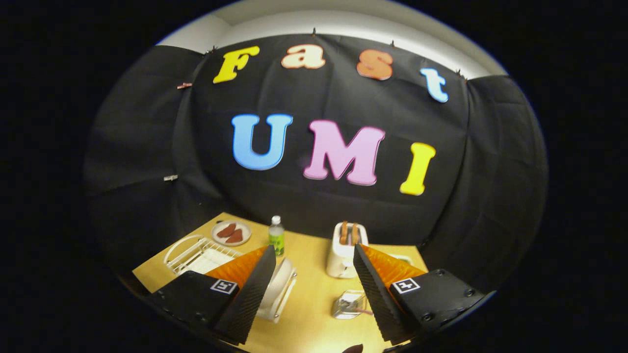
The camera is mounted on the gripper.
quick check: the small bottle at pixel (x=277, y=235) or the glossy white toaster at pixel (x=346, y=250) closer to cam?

The glossy white toaster.

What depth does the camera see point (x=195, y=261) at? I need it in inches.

Approx. 15.4 in.

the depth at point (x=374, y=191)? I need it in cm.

Approx. 73.5 cm.

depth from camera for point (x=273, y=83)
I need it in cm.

Approx. 63.0 cm.

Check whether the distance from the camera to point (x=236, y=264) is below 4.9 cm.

No.

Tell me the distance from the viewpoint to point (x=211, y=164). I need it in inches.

Approx. 29.6 in.

